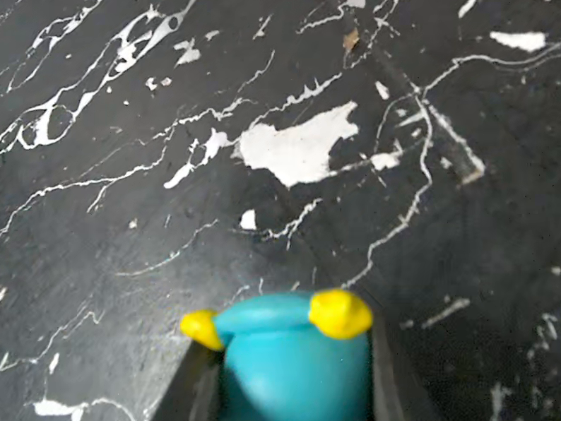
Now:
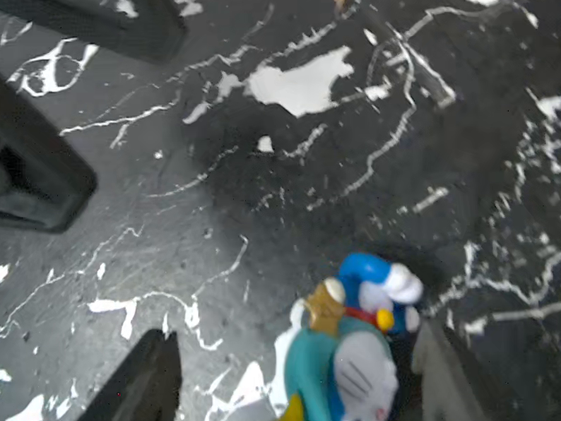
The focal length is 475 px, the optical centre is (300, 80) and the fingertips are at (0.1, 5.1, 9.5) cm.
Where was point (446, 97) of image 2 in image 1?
[473, 171]
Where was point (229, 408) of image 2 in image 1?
out of view
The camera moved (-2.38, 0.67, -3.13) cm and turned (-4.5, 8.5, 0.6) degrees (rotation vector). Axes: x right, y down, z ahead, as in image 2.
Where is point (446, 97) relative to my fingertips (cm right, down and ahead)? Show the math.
Match in image 1: (473, 171)
Lens distortion: small
Corrected for the turn = (473, 171) rotated by (4.5, -8.5, -0.6) degrees = (396, 128)
Shift in x = 396 - 446 = -50 px
Pixels from centre = 396 - 300 = 96 px
Depth = (focal length * move right - pixels from centre * move ahead) / shift = (475 * (-2.38) - 96 * (-3.13)) / (-50) = (-1130.5 - (-300.48)) / (-50) = -830.02 / (-50) = 16.6 cm
Right of the camera = (x - centre x) * depth / focal length = (446 - 300) * 16.6 / 475 = 5.1 cm
Down from the camera = (y - centre y) * depth / focal length = (97 - 80) * 16.6 / 475 = 0.6 cm
From the fingertips = (right, down, depth) - fingertips = (5.1, 0.6, 16.6) - (0.1, 5.1, 9.5) = (5.0, -4.5, 7.1) cm
Between the fingers? no
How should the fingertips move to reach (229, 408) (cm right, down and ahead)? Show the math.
Match in image 1: out of view, so can't triangulate
Depth ~ 13.9 cm
Right of the camera ~ -2.1 cm
Down from the camera ~ 8.9 cm
From the fingertips = (right, down, depth) - fingertips = (-2.1, 8.9, 13.9) - (0.1, 5.1, 9.5) = (-2.2, 3.8, 4.4) cm
Between the fingers? no
